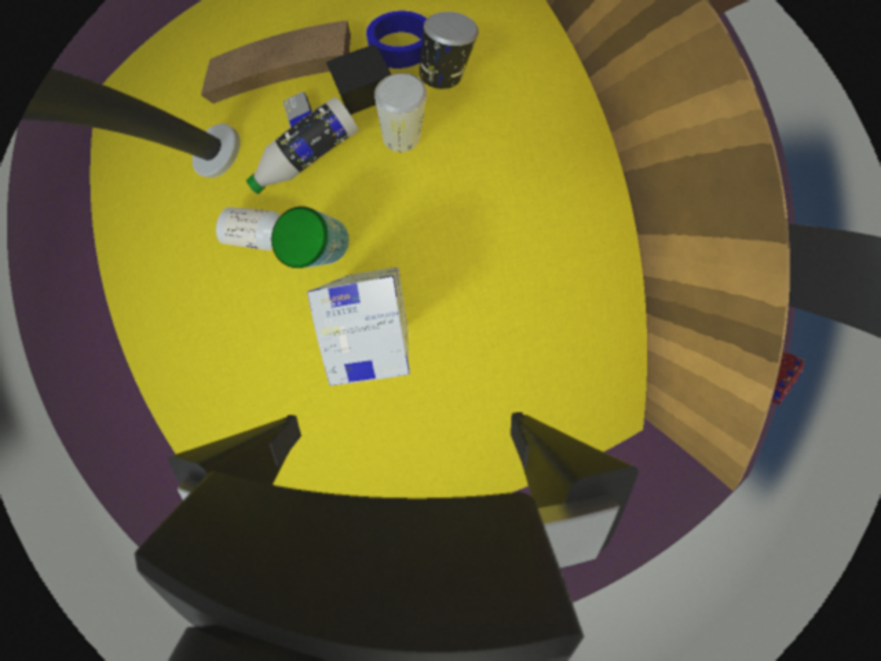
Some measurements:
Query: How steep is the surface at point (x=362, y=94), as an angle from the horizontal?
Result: 89°
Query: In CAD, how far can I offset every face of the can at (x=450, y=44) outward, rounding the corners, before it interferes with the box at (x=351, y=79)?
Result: 50 mm
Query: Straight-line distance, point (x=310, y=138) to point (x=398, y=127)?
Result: 118 mm
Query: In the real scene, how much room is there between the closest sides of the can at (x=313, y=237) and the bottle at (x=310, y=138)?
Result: 68 mm
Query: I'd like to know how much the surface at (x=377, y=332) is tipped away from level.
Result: 0°
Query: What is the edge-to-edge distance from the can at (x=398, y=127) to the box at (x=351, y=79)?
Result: 40 mm
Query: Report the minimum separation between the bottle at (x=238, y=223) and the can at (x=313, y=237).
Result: 8 mm
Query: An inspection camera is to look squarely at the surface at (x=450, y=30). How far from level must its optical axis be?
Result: 90°
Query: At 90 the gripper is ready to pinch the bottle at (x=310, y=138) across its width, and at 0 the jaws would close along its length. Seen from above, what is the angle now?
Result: 31°
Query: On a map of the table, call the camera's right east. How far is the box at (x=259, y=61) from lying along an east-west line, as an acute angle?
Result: 2°
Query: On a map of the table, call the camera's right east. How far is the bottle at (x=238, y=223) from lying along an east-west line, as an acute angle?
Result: 14°
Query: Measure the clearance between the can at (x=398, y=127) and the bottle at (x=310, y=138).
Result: 32 mm
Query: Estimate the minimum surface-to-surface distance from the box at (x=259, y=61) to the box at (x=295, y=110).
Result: 46 mm
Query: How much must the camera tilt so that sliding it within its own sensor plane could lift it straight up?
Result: 73°
